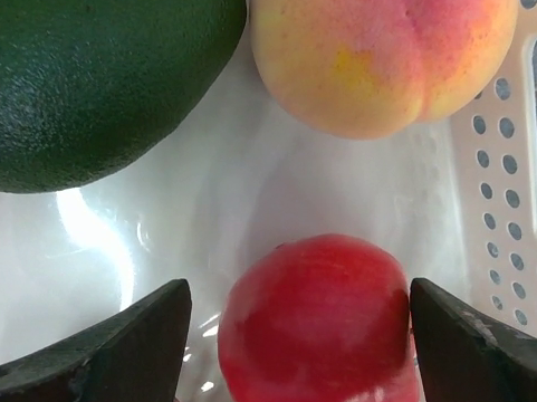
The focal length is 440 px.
How far left or right should I steer the arm to line up with the white basket at [38, 267] (meters)? A rough figure will do. Digits only. Positive means right.
Answer:
-0.10
How far off are the gripper fingertips from the red fruit at [316, 356] (meters)? A rough figure will do. Digits only.
Answer:
0.03
Tell me whether the jaws would still fall short of the white basket at [38, 267] once pushed 0.05 m along their axis.
Answer:
No
